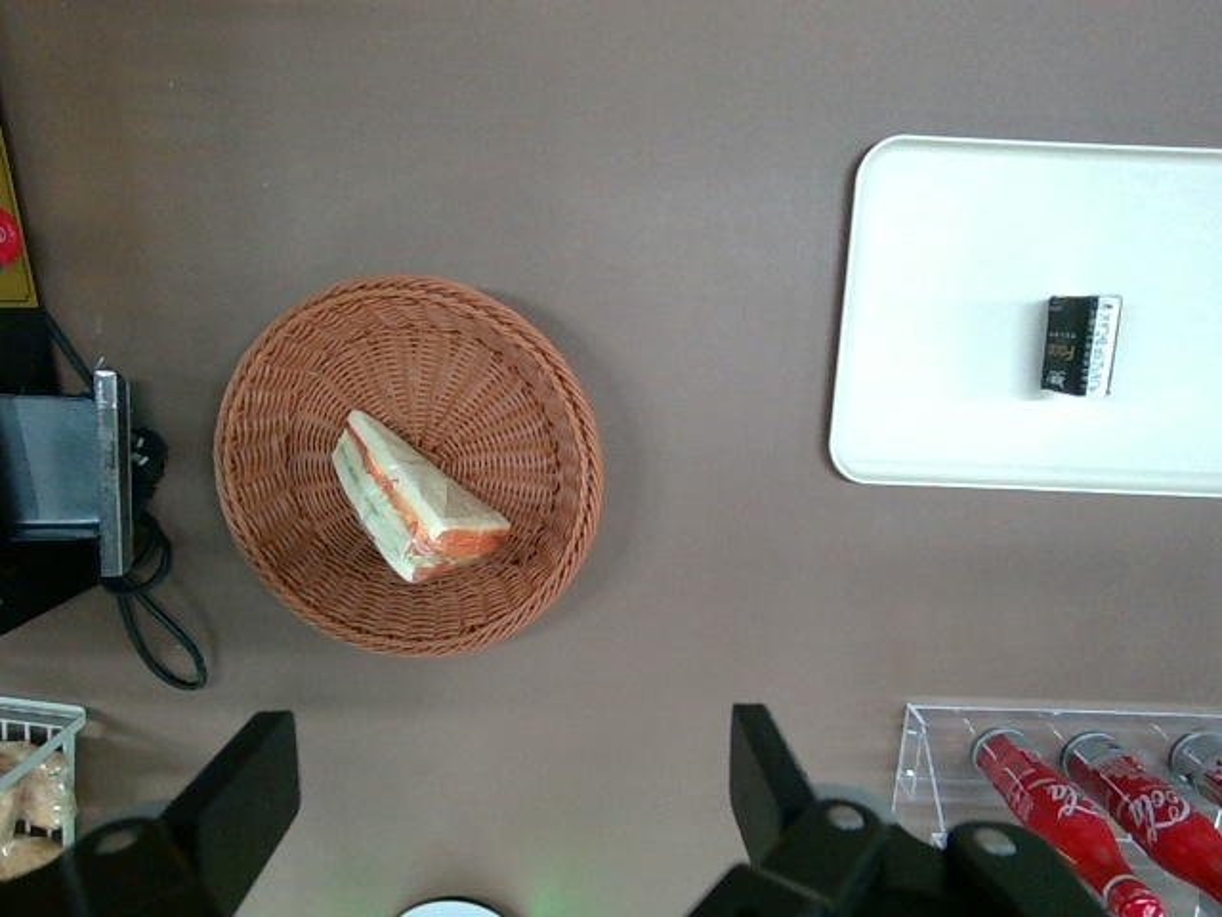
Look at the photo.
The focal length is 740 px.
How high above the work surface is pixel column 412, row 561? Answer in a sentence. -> Measured up from the work surface, pixel column 412, row 561 is at 4.9 inches.
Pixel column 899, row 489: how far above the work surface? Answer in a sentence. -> Measured up from the work surface, pixel column 899, row 489 is at 0.0 inches.
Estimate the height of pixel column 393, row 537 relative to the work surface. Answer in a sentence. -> Pixel column 393, row 537 is 4.4 inches above the work surface.
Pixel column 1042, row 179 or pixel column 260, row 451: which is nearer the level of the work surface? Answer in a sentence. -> Of pixel column 1042, row 179 and pixel column 260, row 451, pixel column 1042, row 179 is lower.
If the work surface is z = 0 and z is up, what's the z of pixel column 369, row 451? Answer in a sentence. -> Measured up from the work surface, pixel column 369, row 451 is at 2.4 inches.
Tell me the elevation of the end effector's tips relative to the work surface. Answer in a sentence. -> To bring its tips level with the work surface, the hand must descend 17.6 inches.
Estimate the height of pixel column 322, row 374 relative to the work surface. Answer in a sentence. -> Measured up from the work surface, pixel column 322, row 374 is at 0.6 inches.
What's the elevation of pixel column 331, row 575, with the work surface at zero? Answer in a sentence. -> Pixel column 331, row 575 is 1.0 inches above the work surface.
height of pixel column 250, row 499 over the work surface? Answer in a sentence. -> Pixel column 250, row 499 is 1.8 inches above the work surface.
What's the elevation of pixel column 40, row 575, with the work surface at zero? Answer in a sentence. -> Relative to the work surface, the height of pixel column 40, row 575 is 3.3 inches.
